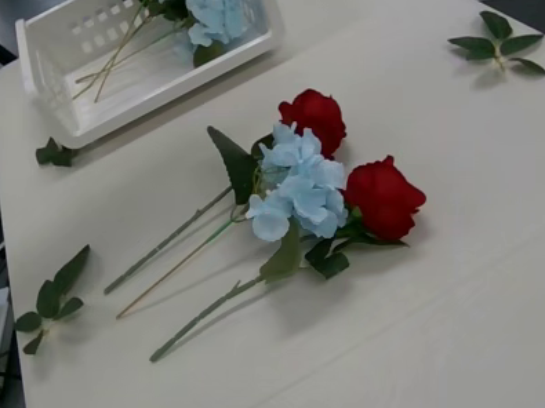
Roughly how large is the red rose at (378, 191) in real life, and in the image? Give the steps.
Actual span ≈ 7.9 cm
Endpoints: (357, 166), (410, 228)
Span in the image = √((410 - 357)² + (228 - 166)²) = 82 px
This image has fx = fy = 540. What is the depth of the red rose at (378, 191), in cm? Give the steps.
Distance from the camera = focal length · actual span / span in the image = 540 · 7.9 / 82 = 52.0 cm
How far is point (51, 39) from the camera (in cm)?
91.5
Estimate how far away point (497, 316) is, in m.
0.458
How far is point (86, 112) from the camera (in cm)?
85.1
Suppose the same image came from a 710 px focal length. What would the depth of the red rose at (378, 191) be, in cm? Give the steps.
Distance from the camera = focal length · actual span / span in the image = 710 · 7.9 / 82 = 68.4 cm
